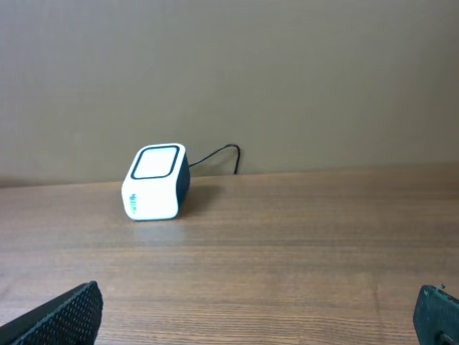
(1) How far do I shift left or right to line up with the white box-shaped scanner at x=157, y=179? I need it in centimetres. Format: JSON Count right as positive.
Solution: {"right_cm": -15.9}
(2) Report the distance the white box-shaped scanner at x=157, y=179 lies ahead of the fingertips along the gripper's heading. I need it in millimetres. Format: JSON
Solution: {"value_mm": 386}
